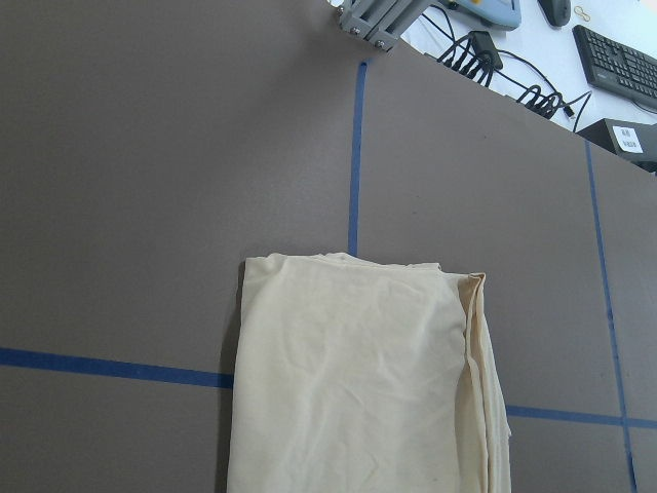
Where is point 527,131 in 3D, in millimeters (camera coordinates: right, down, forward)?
(266, -157, 641)

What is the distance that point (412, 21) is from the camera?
19.34 inches

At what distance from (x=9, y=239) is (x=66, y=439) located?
13.1 cm

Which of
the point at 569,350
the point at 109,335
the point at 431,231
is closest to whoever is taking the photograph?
the point at 109,335

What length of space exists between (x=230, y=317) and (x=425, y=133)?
31.0 cm

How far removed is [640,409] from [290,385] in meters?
0.489

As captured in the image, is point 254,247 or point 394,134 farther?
point 394,134

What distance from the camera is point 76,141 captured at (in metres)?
0.344

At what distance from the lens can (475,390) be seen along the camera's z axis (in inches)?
17.43

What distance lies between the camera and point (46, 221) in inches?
12.60

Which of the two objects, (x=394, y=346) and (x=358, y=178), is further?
(x=358, y=178)

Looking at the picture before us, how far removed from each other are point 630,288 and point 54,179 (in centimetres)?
70.0

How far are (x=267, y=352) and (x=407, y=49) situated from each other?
396 millimetres

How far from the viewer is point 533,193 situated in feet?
1.995

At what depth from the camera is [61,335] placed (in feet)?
1.004

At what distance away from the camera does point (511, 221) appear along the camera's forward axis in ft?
1.871

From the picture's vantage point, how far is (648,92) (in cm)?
110.2

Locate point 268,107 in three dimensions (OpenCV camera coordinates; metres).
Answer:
(-0.055, -0.130, 0.438)

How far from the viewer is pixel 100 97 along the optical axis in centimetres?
36.2

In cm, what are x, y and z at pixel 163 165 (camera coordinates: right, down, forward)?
(-12.9, -6.5, 37.2)

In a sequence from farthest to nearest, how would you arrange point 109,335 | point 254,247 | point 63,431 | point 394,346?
point 394,346 > point 254,247 > point 109,335 > point 63,431

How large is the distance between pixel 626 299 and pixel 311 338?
1.628 ft

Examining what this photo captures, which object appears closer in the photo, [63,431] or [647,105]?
[63,431]
